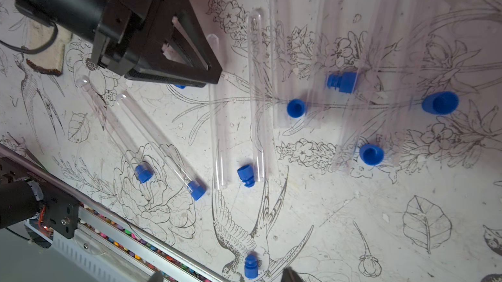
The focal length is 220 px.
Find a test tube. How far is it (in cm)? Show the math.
Pixel: (148, 127)
Opposite edges: (120, 94), (202, 195)
Apparent size = sqrt((202 - 120)^2 + (195 - 94)^2) = 130 px
Physical size ≈ 16.0 cm
Distance = focal length * physical size / apparent size = 220 * 16.0 / 130 = 27.1 cm
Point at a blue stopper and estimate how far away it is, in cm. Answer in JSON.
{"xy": [440, 103], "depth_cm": 15.5}
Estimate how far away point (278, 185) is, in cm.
22.9
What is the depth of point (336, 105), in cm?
19.6
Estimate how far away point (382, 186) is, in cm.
19.5
